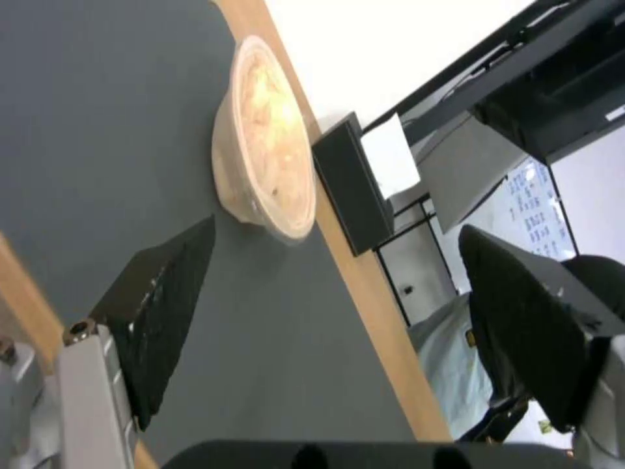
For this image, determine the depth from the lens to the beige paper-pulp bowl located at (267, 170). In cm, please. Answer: around 39 centimeters
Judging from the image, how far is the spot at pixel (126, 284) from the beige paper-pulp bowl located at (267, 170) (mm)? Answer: around 313 millimeters
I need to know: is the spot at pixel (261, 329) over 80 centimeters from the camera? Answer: no
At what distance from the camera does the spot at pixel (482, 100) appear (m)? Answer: around 0.87 meters
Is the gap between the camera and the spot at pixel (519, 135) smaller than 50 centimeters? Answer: no
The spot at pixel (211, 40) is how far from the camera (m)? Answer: around 0.43 meters
